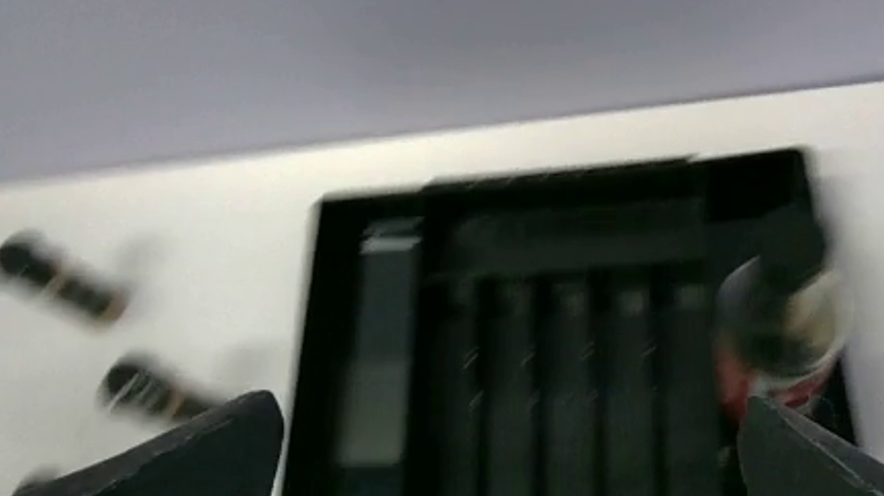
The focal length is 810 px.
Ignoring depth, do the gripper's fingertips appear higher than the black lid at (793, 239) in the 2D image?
no
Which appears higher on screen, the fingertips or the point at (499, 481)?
the fingertips
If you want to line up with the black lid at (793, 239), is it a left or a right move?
right
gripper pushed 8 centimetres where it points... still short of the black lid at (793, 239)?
yes
